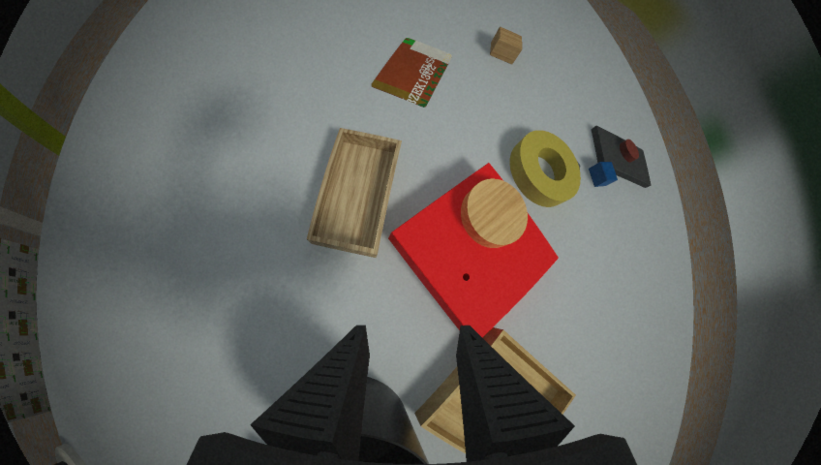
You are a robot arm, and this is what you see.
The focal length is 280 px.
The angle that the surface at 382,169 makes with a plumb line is 90°.
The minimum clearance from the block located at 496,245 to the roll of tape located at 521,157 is 24 millimetres.
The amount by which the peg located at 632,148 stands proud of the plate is 12 millimetres.
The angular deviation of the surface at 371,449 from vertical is 90°.
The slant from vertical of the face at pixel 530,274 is 90°.
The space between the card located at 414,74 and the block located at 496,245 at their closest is 75 millimetres.
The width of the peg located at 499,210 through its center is 46 millimetres.
